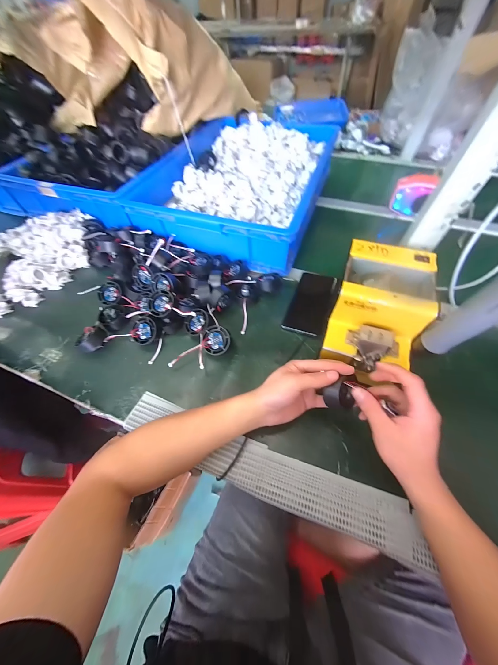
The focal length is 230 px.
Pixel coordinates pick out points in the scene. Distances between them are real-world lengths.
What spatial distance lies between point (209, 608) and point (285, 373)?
1.299 feet

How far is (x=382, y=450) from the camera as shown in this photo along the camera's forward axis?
0.279 m

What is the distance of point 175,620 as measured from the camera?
1.188 feet

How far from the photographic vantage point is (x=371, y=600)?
1.286 feet

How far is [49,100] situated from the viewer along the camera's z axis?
764 mm

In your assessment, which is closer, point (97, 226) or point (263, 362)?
point (263, 362)

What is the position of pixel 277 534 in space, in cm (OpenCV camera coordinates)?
(5.3, 37.1, 42.4)

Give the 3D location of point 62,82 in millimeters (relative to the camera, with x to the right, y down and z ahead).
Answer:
(-602, -807, 743)

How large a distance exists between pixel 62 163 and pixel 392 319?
2.904 feet

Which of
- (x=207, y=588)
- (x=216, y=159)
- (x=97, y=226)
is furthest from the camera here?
(x=216, y=159)

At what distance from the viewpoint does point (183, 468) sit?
1.001 ft

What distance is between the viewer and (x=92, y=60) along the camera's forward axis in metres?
0.674

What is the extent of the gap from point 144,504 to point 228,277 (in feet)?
2.994

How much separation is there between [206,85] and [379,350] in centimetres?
93.9

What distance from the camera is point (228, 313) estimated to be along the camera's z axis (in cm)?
49.1

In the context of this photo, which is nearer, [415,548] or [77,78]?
[415,548]

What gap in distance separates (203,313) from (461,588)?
469mm

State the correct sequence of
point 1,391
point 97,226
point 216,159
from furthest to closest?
point 216,159
point 97,226
point 1,391

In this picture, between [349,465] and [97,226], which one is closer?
[349,465]

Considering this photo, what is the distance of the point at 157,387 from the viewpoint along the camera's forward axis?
1.352ft

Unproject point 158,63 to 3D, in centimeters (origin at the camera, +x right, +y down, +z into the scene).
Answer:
(-21.2, -63.1, 54.2)

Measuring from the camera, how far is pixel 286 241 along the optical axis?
0.462m

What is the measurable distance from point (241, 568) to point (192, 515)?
2.345 feet
